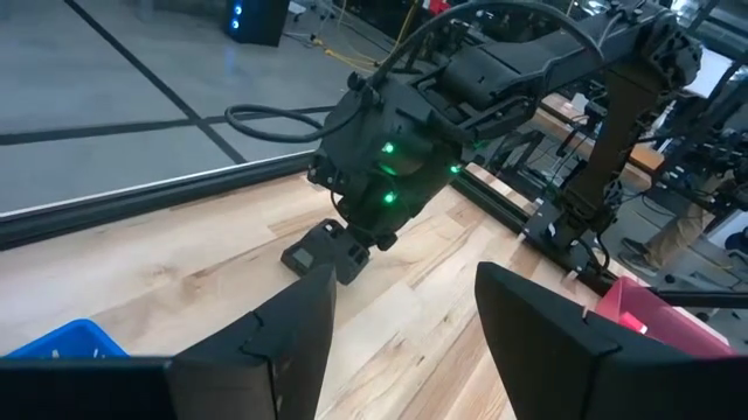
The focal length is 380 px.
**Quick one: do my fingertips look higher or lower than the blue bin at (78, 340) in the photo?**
higher

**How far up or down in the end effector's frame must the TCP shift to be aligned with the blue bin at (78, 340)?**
10.3 centimeters down

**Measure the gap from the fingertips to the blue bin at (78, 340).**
24.7 centimeters

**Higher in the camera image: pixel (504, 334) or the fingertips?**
the fingertips

